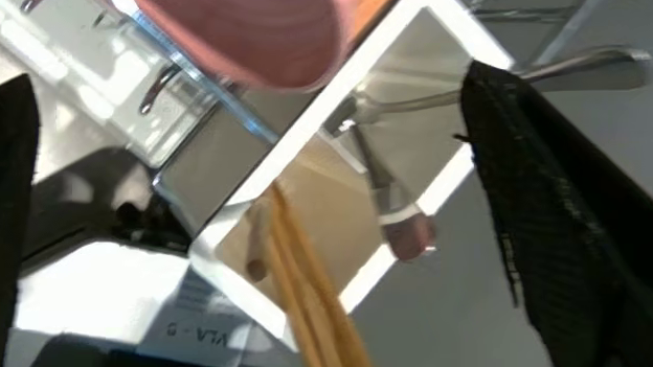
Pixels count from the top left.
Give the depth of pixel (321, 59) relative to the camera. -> Pixel (321, 59) sits about 24.8 cm away.
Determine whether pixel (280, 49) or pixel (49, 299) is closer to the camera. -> Pixel (280, 49) is in front.
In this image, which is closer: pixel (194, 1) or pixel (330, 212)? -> Pixel (194, 1) is the nearer one.
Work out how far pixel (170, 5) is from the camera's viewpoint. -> It's about 28.2 cm away.
